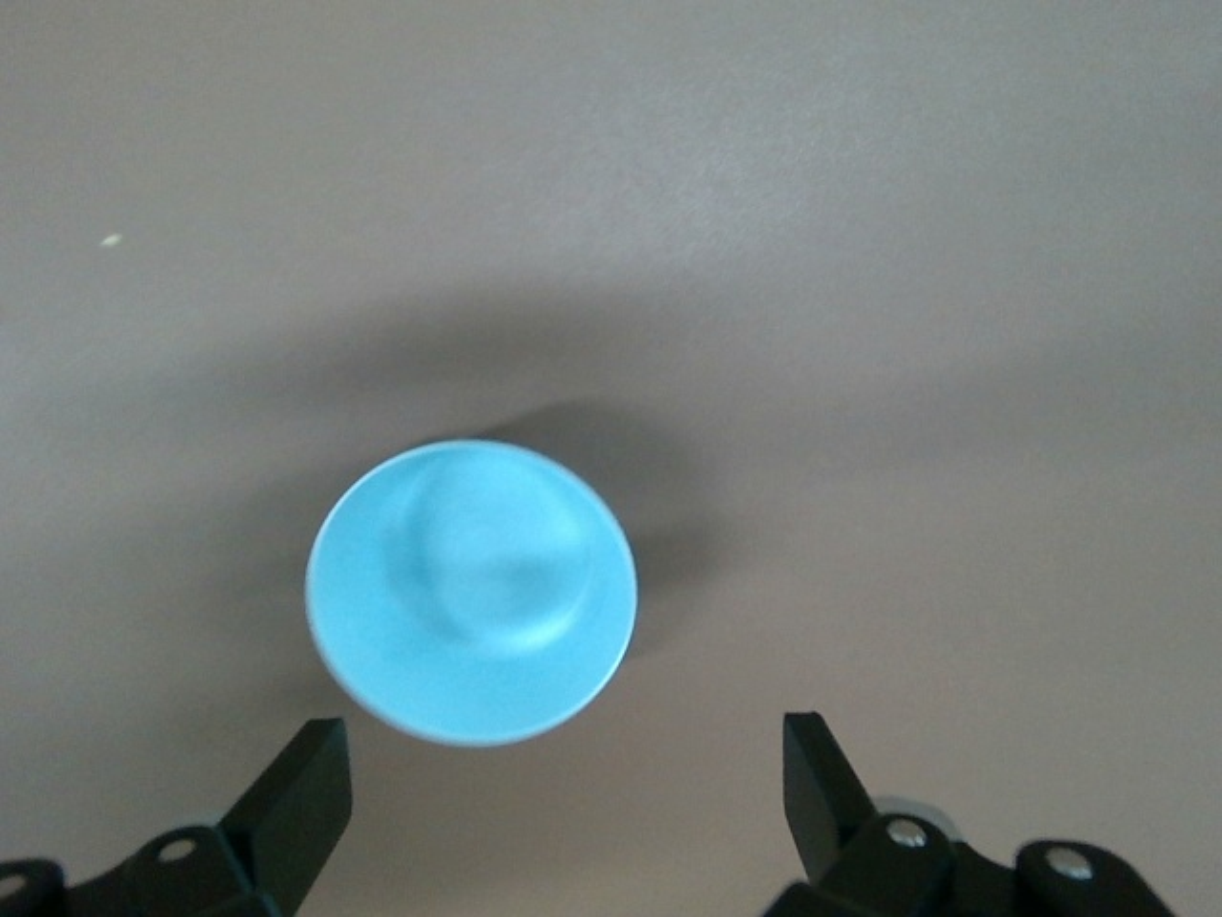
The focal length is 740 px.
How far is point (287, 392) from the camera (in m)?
0.296
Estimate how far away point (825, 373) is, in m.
0.301
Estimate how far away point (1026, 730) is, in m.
0.348
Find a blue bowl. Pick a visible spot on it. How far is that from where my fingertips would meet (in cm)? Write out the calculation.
Where the fingertips would meet: pixel (567, 730), depth ≈ 16.4 cm
Blue bowl: pixel (472, 577), depth ≈ 31.8 cm
Ahead = object depth - fingertip depth = 31.8 - 16.4 = 15.4 cm
Right of the fingertips ≈ -5.1 cm
Down from the fingertips ≈ -1.0 cm
Distance = √(ahead² + right² + down²) = √(15.4² + (-5.1)² + (-1.0)²) = 16.3 cm
